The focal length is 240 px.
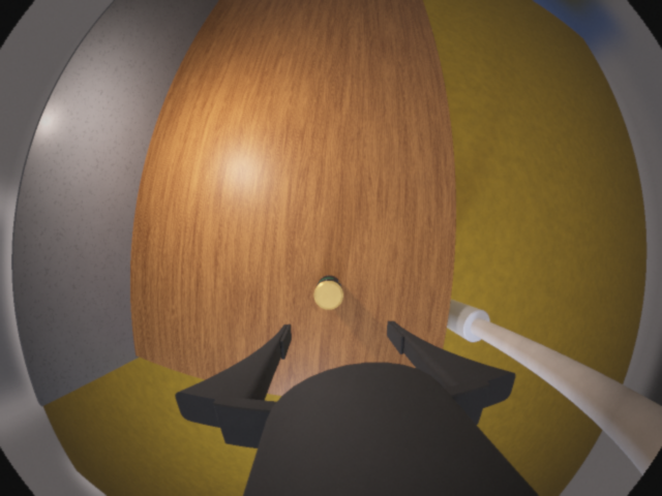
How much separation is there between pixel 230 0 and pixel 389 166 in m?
1.09

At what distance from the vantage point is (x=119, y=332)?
0.49m

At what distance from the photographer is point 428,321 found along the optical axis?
1.812 feet

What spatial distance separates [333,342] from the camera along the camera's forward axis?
55.1 centimetres

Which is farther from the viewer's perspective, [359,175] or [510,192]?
[510,192]

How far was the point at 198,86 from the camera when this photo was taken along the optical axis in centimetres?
57.5

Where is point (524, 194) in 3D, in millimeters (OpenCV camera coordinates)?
(1278, -351, 1195)

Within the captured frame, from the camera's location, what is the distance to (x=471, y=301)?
1175 mm

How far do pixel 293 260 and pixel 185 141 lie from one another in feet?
1.59

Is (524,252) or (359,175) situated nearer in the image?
(359,175)

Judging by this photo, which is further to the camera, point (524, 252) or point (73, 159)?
point (524, 252)

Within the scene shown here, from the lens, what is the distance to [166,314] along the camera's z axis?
552 millimetres

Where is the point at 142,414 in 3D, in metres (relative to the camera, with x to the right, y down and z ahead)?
(-1.490, 1.319, 1.144)

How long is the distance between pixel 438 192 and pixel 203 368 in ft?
2.60

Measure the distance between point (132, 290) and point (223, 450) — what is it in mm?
1419

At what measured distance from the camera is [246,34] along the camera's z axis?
582mm

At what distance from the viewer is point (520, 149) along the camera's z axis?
120.6 centimetres

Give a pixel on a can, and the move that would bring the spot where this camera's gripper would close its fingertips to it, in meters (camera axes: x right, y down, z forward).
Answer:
(328, 292), offset (-0.011, 0.023, 0.263)
